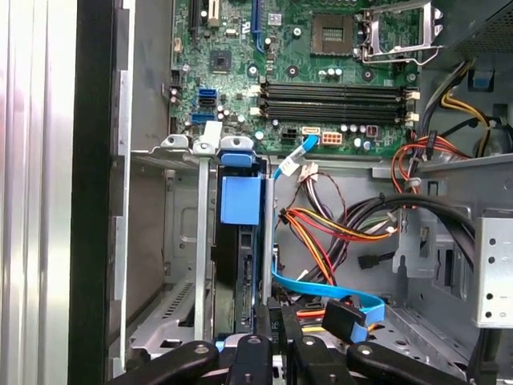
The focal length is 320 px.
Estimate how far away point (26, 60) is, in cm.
33.0
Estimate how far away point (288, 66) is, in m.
0.31
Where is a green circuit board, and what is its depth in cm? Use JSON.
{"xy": [221, 58], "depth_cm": 31.2}
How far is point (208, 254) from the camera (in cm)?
18.3
